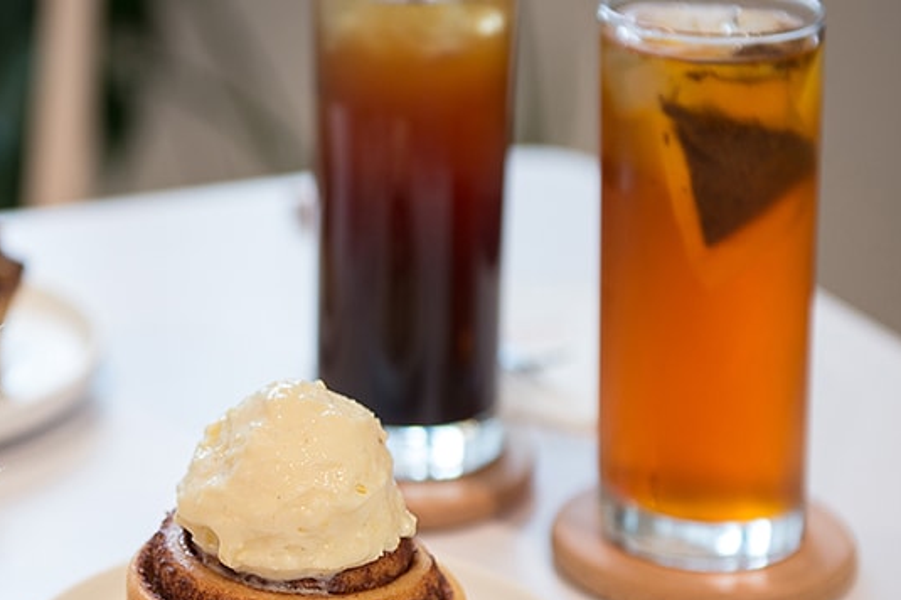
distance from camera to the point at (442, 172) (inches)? Approx. 33.6 inches
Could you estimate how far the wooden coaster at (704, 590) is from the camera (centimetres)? Approx. 80.4 centimetres
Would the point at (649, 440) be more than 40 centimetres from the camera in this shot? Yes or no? Yes
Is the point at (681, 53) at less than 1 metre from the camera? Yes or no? Yes
